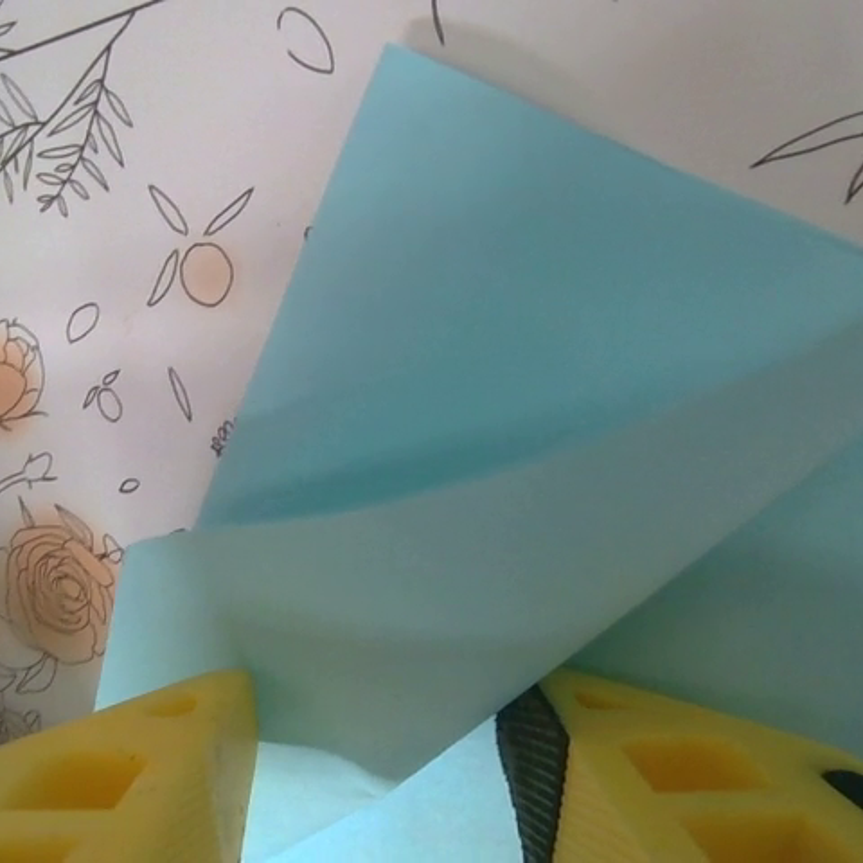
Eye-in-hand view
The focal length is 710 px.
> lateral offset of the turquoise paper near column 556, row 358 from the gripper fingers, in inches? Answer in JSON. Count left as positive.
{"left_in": -0.8}
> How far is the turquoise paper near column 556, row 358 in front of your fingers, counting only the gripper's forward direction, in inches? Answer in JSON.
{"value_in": 0.4}
